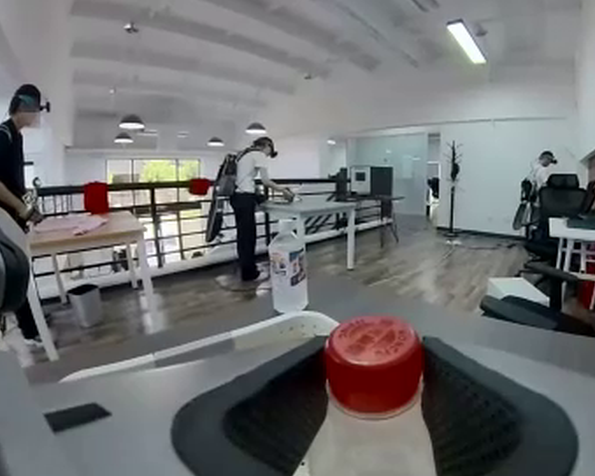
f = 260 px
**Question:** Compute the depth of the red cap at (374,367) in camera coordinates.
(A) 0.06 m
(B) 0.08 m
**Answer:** (B) 0.08 m

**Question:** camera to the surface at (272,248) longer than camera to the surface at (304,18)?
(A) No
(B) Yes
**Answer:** (A) No

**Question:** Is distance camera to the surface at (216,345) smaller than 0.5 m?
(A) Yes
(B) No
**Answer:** (A) Yes

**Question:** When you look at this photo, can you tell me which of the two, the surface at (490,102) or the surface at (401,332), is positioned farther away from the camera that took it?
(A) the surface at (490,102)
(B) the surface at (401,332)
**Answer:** (A) the surface at (490,102)

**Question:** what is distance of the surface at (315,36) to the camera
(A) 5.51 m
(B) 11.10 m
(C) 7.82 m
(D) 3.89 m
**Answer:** (D) 3.89 m

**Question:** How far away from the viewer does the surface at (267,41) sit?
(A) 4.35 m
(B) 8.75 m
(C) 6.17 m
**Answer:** (A) 4.35 m

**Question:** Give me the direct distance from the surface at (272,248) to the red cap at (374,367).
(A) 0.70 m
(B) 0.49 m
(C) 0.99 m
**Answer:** (B) 0.49 m

